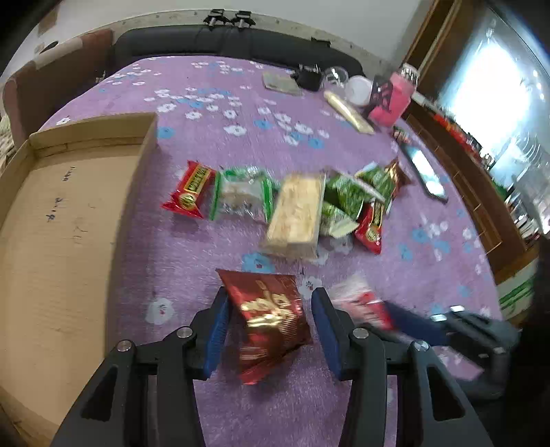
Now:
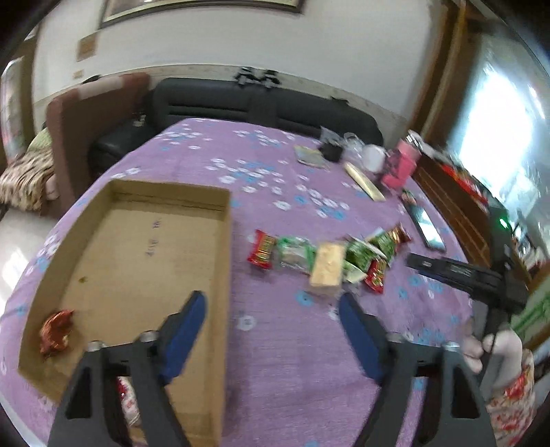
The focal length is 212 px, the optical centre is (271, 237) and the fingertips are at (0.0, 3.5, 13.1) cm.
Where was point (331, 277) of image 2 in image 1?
[302, 228]
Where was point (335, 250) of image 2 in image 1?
[308, 186]
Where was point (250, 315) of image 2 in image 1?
[167, 298]
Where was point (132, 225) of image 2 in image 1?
[42, 184]
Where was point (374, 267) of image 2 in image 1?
[367, 214]
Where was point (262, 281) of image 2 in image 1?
[191, 239]
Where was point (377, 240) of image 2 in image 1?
[370, 177]
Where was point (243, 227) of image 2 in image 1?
[172, 162]
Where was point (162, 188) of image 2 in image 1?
[76, 129]
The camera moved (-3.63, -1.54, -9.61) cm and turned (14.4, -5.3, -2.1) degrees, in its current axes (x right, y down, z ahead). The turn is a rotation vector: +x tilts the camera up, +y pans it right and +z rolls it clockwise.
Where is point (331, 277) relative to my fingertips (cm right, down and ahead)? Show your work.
In image 1: (302, 228)
Lens distortion: small
Corrected for the turn = (302, 228) rotated by (-14.4, 5.3, 2.1) degrees = (323, 284)
Disparity in x = 323 − 331 = -8 px, too small to triangulate
Estimated depth ≈ 24.1 cm
Right of the camera ≈ 7.1 cm
Down from the camera ≈ 4.8 cm
Offset = (right, down, depth) − fingertips = (7.1, 4.8, 24.1) − (0.0, 3.5, 13.1) = (7.1, 1.3, 11.0) cm
Between the fingers? no
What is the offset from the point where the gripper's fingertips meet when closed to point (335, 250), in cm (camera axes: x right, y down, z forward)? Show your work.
In image 1: (308, 186)
Lens distortion: small
Corrected for the turn = (308, 186) rotated by (-14.4, 5.3, 2.1) degrees = (328, 242)
Disparity in y = 242 − 250 = -8 px, too small to triangulate
Estimated depth ≈ 26.9 cm
Right of the camera ≈ 8.4 cm
Down from the camera ≈ 1.8 cm
Offset = (right, down, depth) − fingertips = (8.4, 1.8, 26.9) − (0.0, 3.5, 13.1) = (8.4, -1.7, 13.8) cm
Between the fingers? no
